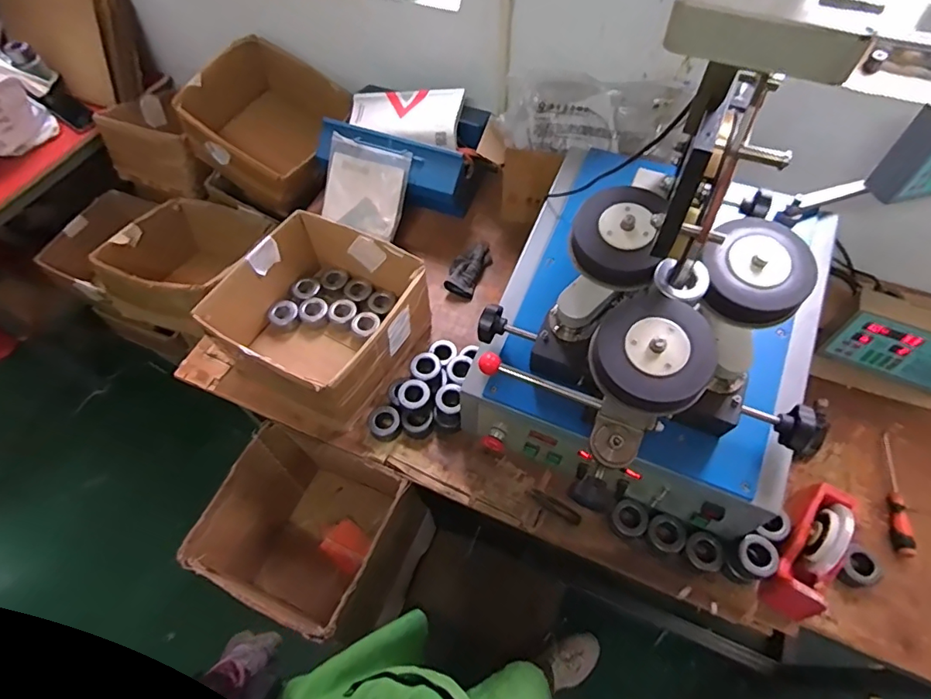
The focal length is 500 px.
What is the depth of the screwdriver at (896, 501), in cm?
87.5
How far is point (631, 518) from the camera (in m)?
0.851
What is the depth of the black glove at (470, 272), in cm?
116.9
